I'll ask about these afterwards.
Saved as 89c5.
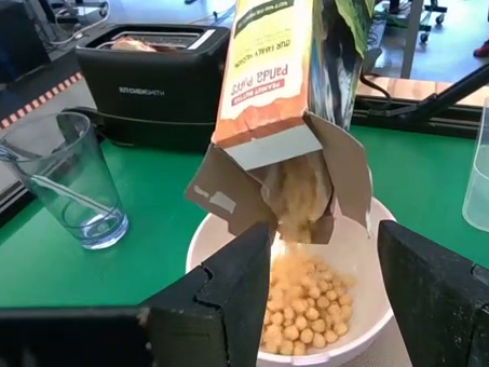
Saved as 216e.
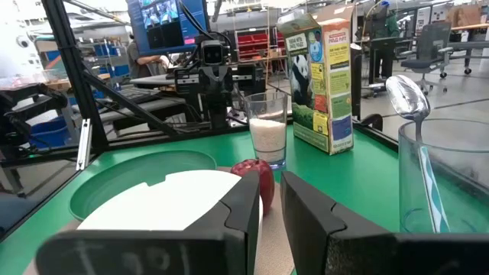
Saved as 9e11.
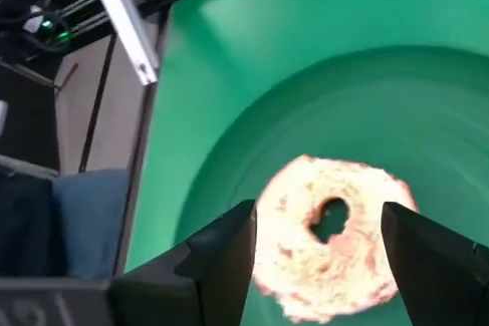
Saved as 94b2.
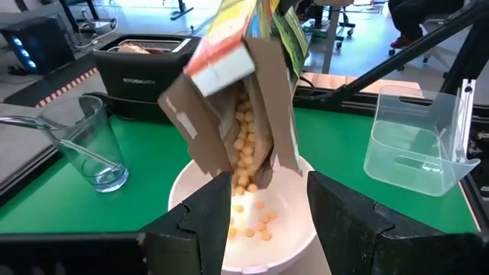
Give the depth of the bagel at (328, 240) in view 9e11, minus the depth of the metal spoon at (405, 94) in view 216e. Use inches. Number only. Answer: -3.7
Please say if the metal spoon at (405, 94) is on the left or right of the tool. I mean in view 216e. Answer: right
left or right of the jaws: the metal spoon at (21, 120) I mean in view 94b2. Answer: left
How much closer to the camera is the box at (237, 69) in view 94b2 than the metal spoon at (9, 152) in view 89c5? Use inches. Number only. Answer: 5.9
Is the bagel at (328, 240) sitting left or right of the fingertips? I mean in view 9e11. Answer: right
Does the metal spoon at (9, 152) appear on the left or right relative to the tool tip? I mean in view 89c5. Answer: left
